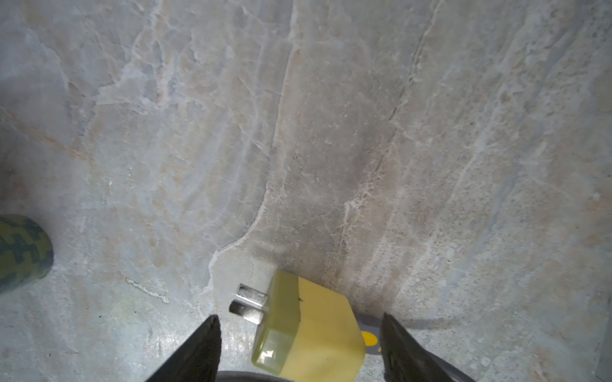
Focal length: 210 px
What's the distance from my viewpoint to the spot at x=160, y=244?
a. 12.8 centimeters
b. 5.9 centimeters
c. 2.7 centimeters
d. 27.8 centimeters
a.

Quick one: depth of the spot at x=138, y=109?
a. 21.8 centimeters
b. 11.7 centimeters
b.

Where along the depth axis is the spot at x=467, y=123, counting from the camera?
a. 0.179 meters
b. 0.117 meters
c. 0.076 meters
b.

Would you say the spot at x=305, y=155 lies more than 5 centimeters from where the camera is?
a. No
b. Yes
b.

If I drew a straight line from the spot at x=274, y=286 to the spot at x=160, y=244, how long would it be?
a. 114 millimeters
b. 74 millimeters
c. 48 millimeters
b.

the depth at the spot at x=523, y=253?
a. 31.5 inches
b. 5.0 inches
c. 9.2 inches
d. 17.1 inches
b.

